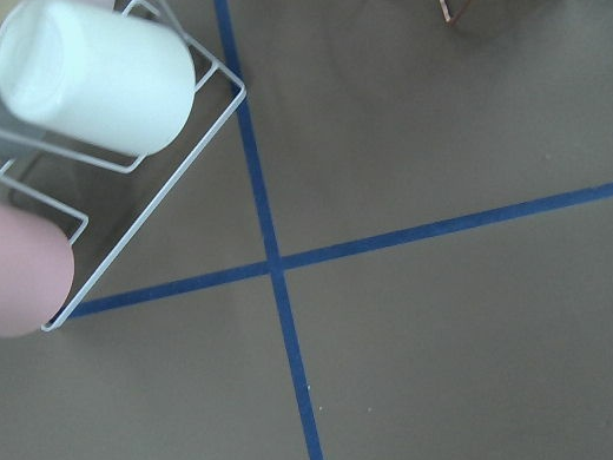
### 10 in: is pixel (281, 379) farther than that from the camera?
yes

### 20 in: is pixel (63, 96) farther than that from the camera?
no

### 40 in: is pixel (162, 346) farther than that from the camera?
no

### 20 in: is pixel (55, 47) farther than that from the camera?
no

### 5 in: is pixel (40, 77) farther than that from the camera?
yes

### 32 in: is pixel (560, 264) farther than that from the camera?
no

